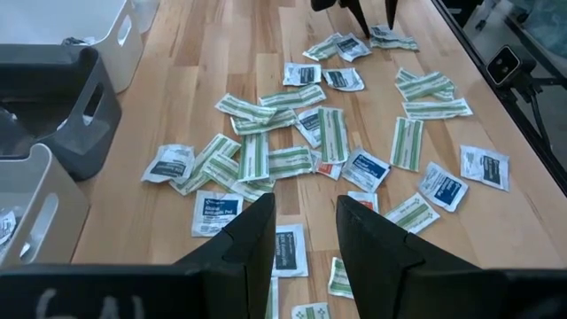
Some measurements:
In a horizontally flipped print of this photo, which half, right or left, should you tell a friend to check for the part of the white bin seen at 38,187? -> right
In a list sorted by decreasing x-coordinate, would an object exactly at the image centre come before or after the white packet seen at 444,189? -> after
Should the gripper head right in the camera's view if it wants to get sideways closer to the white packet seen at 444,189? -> yes
